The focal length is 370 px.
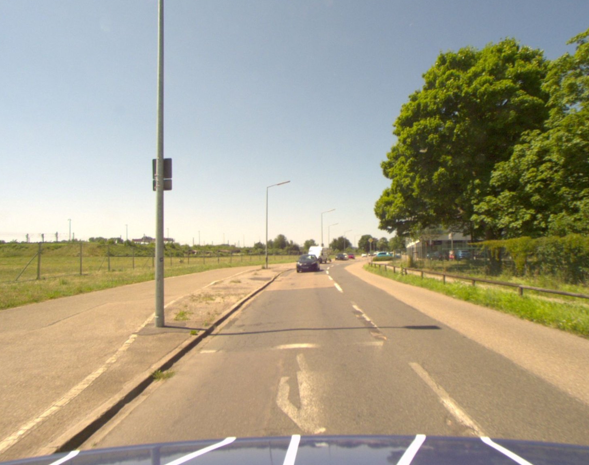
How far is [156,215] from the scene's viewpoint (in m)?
7.31

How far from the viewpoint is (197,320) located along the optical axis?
900cm

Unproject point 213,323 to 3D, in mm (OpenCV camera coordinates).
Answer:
(-1863, 2119, 8501)

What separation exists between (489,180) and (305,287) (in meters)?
11.6

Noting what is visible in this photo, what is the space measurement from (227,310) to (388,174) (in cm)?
2314

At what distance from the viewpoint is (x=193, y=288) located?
16870 millimetres

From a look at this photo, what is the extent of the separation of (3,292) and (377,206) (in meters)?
23.9

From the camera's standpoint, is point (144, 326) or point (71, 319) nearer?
point (144, 326)

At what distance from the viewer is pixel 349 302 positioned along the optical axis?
11.1 m

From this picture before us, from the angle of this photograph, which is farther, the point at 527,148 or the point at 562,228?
the point at 527,148

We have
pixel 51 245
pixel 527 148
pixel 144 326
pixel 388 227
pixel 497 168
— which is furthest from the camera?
pixel 388 227

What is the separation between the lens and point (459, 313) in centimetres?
900

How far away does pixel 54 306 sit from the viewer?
1050 cm

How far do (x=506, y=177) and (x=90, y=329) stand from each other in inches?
730

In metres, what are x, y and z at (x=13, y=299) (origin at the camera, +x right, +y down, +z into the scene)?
(-8.65, 2.09, 11.34)

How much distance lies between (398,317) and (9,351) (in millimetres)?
7498

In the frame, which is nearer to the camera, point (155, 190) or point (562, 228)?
point (155, 190)

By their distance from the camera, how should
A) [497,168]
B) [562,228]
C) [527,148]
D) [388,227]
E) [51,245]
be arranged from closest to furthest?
[562,228] < [527,148] < [51,245] < [497,168] < [388,227]

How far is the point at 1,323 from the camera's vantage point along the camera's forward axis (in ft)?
26.7

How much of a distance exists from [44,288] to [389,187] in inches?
996

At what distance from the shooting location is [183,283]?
18.4 m

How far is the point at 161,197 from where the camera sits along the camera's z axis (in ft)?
24.5

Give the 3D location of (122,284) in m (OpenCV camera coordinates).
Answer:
(-7.79, 2.35, 16.67)
